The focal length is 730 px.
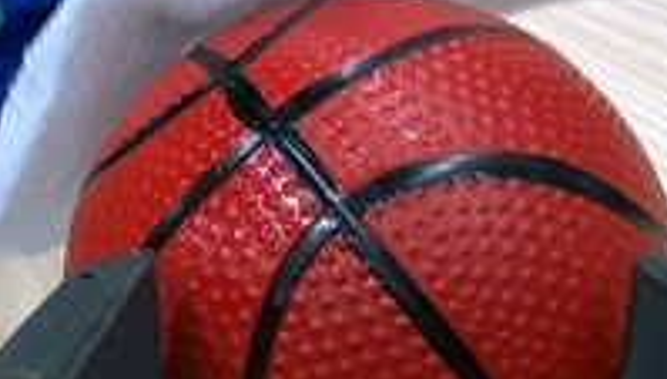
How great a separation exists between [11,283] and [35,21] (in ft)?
0.293

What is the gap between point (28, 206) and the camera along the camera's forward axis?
6.29 inches

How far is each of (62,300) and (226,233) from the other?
0.023 m

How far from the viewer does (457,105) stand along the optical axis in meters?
0.096

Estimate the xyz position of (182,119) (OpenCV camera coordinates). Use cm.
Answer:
(-2.1, -1.0, 10.2)

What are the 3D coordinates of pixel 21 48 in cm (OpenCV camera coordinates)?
(-10.4, -4.7, 24.7)

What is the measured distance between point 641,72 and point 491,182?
0.227 m

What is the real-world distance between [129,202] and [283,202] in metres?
0.024

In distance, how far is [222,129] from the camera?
0.098 metres

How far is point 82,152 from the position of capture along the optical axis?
0.155 metres

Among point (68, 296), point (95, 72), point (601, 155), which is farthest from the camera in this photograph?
point (95, 72)

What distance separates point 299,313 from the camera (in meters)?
0.089

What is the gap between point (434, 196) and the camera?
9.1cm

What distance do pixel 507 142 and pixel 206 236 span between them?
0.041 m

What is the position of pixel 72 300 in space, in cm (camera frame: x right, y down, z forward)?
(-2.9, 1.2, 7.9)

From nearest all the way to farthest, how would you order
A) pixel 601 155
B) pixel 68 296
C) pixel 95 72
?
1. pixel 68 296
2. pixel 601 155
3. pixel 95 72

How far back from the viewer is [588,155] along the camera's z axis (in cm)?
10.0

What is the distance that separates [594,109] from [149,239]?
0.221 feet

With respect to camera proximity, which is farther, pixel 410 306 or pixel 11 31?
pixel 11 31

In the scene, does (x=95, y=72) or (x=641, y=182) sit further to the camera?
(x=95, y=72)

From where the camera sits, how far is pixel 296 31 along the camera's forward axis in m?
0.106

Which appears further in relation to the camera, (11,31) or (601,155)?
(11,31)

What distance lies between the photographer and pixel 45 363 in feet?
0.215
